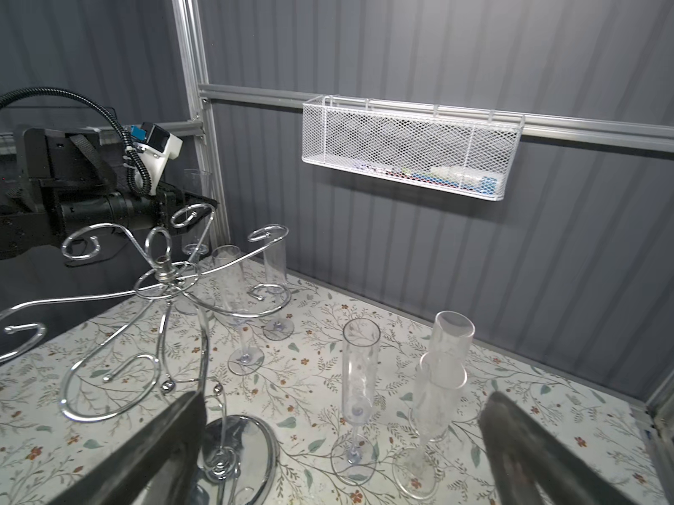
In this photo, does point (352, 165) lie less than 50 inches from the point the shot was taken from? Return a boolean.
true
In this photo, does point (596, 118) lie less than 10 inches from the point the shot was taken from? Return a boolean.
false
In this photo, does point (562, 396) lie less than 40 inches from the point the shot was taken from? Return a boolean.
true
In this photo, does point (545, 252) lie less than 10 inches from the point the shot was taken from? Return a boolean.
false
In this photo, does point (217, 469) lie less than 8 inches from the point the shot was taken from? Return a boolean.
false
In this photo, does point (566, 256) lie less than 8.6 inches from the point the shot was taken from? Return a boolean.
false
